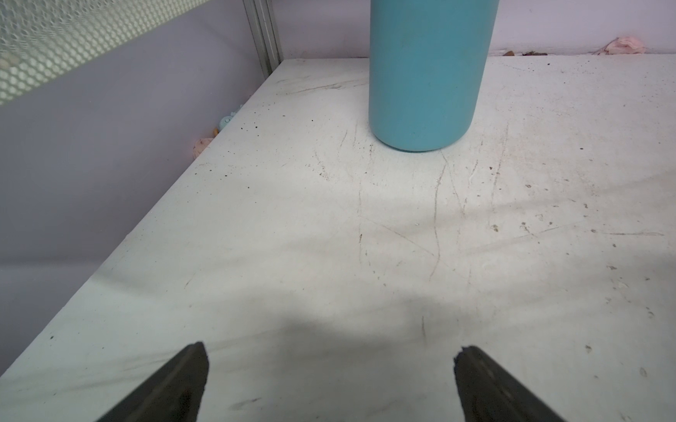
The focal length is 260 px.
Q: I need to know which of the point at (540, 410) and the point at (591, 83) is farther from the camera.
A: Between the point at (540, 410) and the point at (591, 83), the object deeper in the scene is the point at (591, 83).
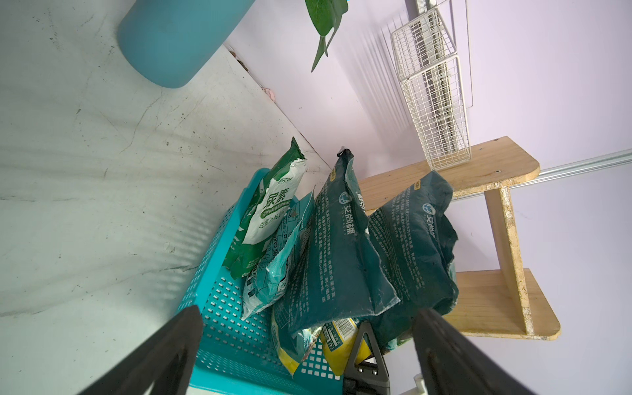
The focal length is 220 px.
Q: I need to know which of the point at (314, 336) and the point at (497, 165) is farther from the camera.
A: Between the point at (314, 336) and the point at (497, 165), the object deeper in the scene is the point at (497, 165).
